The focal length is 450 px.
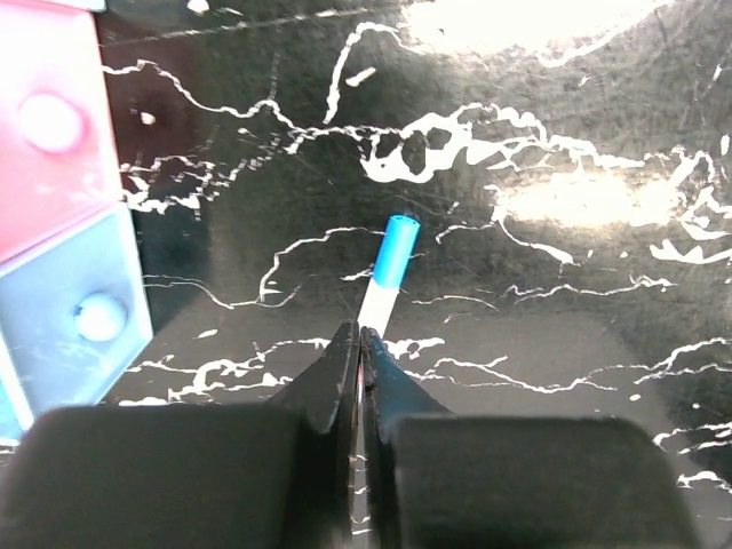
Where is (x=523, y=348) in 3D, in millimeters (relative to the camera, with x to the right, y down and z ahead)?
(74, 33, 212)

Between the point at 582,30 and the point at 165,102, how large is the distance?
0.160m

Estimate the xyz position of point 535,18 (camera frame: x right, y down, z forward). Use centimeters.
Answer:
(6.0, -9.2, 15.6)

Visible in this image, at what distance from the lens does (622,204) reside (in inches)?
7.11

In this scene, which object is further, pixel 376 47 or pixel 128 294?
pixel 128 294

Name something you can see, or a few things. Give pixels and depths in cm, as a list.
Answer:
- pen (387, 275): 19.6 cm

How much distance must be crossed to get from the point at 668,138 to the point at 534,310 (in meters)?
0.086

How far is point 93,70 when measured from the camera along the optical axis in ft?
0.563

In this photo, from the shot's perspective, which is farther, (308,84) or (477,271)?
(477,271)

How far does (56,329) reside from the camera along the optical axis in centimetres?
16.0

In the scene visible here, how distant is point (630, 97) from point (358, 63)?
102mm

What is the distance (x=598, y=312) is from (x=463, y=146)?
9.8 cm

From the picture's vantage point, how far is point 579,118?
0.553ft

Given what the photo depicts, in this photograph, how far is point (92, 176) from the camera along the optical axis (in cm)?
17.5

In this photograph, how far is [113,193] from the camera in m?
0.189

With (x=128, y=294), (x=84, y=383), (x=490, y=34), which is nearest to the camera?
(x=490, y=34)

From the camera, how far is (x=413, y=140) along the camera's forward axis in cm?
17.7

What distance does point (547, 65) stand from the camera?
162 millimetres
